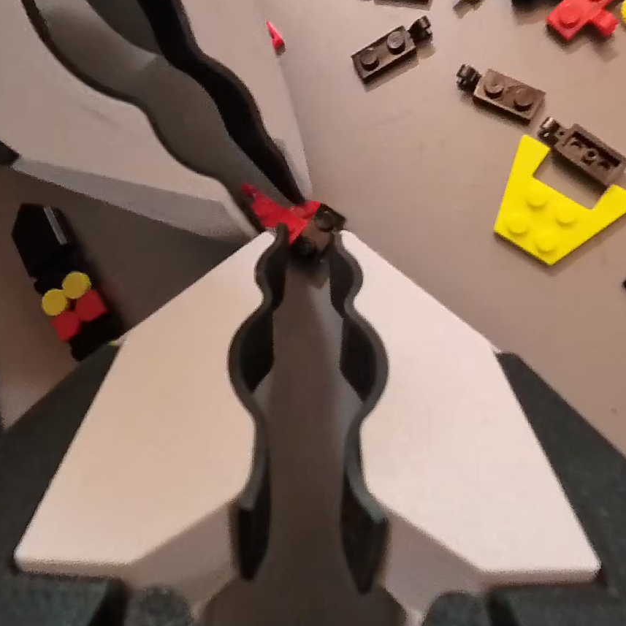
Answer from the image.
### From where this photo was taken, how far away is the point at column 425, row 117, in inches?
approximately 6.1 in

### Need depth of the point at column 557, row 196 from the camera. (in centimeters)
approximately 14.2 cm

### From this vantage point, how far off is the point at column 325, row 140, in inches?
approximately 6.4 in

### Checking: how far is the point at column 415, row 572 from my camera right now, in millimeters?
approximately 72 mm

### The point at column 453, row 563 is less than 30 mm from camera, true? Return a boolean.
false

